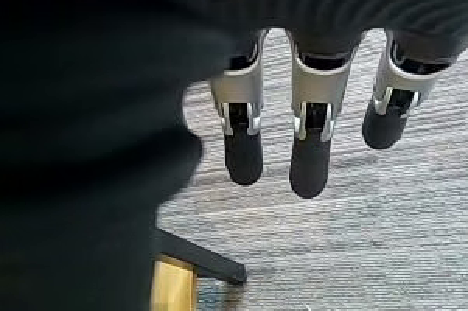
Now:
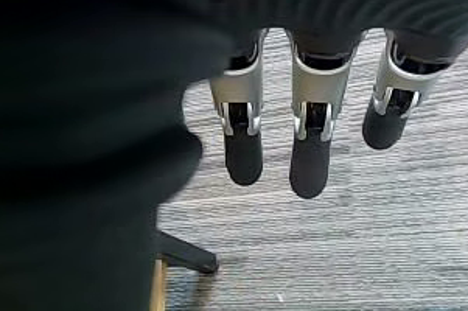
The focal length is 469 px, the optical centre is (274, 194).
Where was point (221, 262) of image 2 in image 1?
[249, 272]
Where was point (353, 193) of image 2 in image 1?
[382, 203]
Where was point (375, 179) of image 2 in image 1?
[404, 189]
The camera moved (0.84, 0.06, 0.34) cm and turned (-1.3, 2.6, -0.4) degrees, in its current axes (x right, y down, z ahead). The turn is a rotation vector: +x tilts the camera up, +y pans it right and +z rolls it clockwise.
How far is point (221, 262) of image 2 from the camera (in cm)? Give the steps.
Same point in image 1: (249, 272)
Lens distortion: small
Without the rotation = (249, 272) rotated by (1.3, -2.6, 0.4) degrees = (227, 261)
Shift in x = 227 - 221 = 6 px, too small to triangulate
Estimated depth ≈ 60.4 cm
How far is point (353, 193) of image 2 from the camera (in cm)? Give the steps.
Same point in image 1: (382, 203)
Lens distortion: small
Without the rotation = (382, 203) rotated by (1.3, -2.6, 0.4) degrees = (360, 193)
Shift in x = 360 - 353 = 7 px, too small to triangulate
Estimated depth ≈ 57.8 cm
